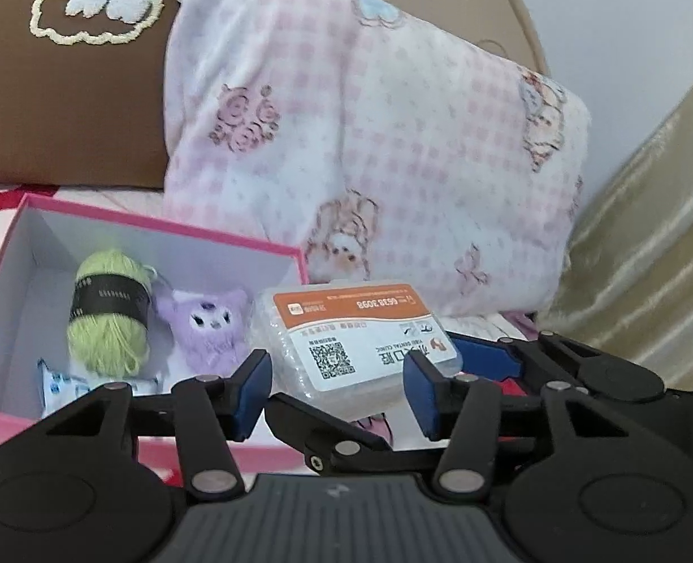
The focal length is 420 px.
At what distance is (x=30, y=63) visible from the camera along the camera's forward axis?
311mm

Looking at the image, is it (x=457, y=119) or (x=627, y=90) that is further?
(x=627, y=90)

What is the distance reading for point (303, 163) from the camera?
442 millimetres

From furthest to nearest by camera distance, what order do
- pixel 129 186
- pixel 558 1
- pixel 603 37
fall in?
pixel 603 37
pixel 558 1
pixel 129 186

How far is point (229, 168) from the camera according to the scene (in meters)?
0.42

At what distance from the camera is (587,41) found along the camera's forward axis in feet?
1.89

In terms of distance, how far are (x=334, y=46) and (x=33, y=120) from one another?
346 mm

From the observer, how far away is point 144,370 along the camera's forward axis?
1.238 ft

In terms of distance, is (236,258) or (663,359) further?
(663,359)

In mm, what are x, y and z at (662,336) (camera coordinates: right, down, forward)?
(669, 126, 705)

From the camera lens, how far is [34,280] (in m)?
0.36

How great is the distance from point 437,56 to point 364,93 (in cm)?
11.4

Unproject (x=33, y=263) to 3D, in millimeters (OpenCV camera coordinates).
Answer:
(-333, -15, 359)

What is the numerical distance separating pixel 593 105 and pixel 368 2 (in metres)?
0.56

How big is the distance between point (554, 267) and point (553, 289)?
5.8 cm

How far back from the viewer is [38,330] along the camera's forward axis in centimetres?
33.6

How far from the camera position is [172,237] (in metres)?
0.38

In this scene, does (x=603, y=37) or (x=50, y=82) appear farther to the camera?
(x=603, y=37)

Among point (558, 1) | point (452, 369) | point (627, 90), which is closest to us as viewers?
point (452, 369)

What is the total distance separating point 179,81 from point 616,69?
0.78 metres

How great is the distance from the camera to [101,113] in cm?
37.8

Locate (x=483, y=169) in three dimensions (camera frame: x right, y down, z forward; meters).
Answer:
(0.184, -0.149, 0.533)

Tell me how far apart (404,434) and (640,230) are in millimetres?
763
